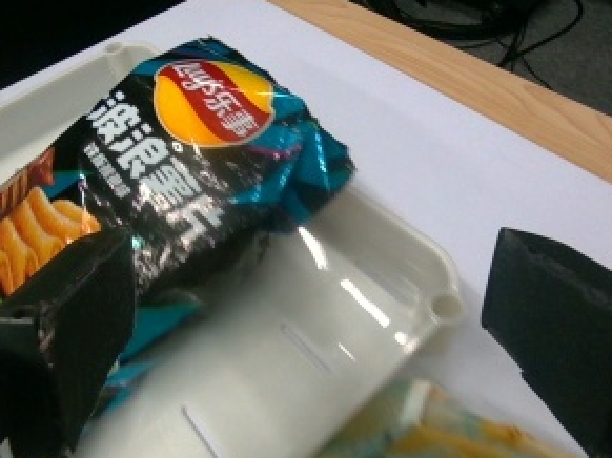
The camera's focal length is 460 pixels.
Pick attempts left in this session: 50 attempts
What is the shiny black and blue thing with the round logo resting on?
A white tray

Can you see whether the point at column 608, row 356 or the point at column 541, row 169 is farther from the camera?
the point at column 541, row 169

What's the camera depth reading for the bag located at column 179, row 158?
20.4 cm

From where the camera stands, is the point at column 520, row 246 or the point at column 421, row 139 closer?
the point at column 520, row 246

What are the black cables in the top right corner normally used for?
Carrying power or data

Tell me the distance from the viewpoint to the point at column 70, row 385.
6.6 cm

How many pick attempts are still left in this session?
50 attempts

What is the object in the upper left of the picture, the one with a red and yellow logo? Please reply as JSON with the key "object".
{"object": "bag of Lay's potato chips"}

